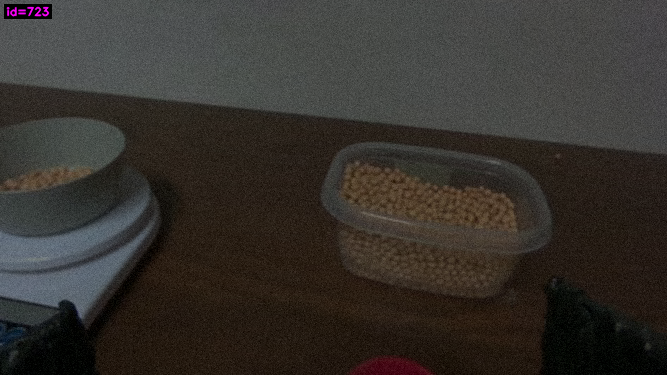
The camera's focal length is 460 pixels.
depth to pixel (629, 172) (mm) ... 549
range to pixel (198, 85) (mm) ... 626
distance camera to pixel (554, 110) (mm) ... 587
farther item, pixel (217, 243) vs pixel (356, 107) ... pixel (356, 107)
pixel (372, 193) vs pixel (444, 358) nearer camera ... pixel (444, 358)
